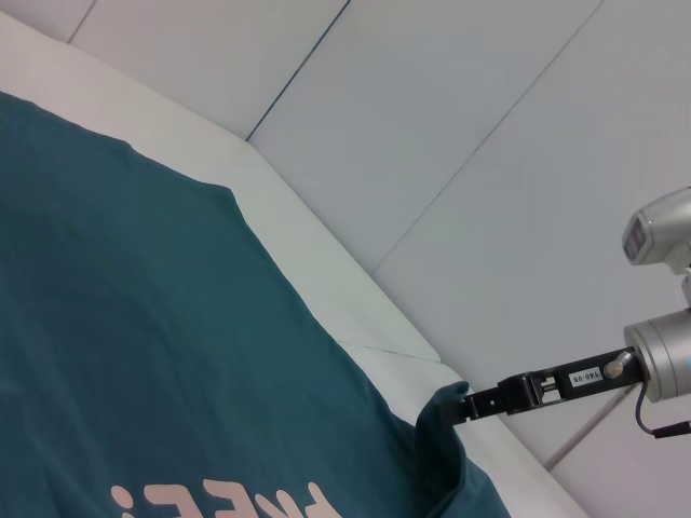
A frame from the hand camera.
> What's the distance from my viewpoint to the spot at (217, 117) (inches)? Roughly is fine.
45 inches.
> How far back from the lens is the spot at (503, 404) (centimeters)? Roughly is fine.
51 centimeters.
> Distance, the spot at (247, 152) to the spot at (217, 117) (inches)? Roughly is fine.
3 inches.
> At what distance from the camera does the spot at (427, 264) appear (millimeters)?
985 millimeters.
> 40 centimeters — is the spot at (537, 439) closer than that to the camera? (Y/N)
N.
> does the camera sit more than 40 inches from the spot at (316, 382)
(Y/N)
N.
